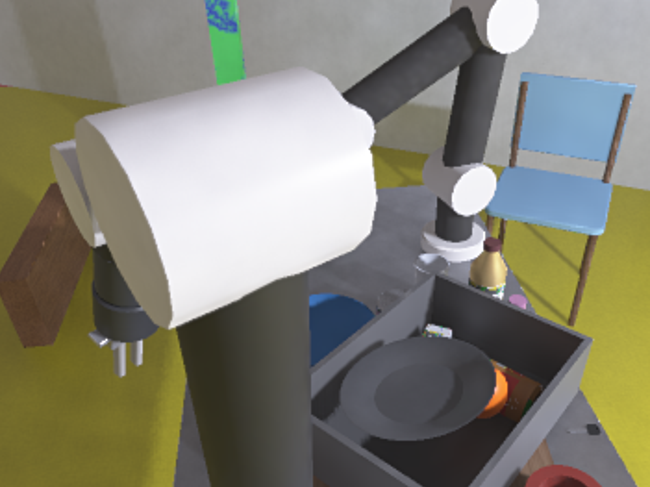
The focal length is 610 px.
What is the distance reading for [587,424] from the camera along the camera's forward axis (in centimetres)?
92.2

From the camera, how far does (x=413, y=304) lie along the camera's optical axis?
106.0 cm

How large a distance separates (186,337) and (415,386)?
0.644m

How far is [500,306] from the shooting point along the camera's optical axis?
1.008m

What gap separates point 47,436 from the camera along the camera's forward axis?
205.2cm

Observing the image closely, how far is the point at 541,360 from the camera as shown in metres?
0.995

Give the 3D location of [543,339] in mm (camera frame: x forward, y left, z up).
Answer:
(975, -361, -160)

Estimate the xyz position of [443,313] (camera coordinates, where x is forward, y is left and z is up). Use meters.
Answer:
(1.110, -0.220, -0.132)

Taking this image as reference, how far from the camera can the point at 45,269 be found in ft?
8.048

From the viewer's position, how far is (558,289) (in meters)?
2.592

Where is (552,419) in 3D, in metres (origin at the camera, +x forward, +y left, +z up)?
(0.904, -0.353, -0.273)

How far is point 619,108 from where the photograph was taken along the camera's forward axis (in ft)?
7.477

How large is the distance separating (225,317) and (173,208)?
7.2 cm

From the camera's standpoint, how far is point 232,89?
257 mm
